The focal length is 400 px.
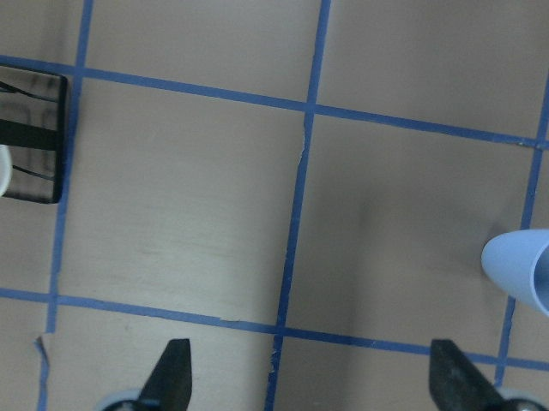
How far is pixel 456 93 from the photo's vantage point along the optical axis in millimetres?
415

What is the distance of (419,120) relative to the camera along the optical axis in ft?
1.364

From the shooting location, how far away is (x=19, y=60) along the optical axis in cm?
40.7

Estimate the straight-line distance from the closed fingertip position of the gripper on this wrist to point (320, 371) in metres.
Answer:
0.292

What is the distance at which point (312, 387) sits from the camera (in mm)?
426

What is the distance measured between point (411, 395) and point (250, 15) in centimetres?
43.6

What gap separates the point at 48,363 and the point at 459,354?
1.427ft

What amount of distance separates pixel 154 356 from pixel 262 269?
148 mm

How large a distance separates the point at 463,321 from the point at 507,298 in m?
0.053

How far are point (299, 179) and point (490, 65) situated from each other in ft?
0.760

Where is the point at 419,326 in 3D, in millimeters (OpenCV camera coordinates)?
(153, 128, 425)

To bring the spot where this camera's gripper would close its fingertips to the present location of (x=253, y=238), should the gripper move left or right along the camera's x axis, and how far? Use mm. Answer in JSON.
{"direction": "left", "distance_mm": 37}

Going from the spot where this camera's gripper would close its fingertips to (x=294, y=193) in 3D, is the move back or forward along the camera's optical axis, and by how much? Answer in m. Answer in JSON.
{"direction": "forward", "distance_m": 0.257}

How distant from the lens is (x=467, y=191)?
0.420 meters

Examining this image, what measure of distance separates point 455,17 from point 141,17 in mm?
325

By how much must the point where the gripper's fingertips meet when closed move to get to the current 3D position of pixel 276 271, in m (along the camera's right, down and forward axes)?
(-0.013, 0.011, 0.260)

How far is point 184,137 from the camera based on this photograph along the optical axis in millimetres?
413

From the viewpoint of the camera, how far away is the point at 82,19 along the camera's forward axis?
1.333ft

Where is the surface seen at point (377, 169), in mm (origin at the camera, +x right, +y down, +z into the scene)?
(106, -40, 417)

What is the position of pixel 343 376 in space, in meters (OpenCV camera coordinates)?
(0.071, 0.181, 0.426)

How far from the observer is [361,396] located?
1.401 feet

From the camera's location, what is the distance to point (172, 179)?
1.360 ft
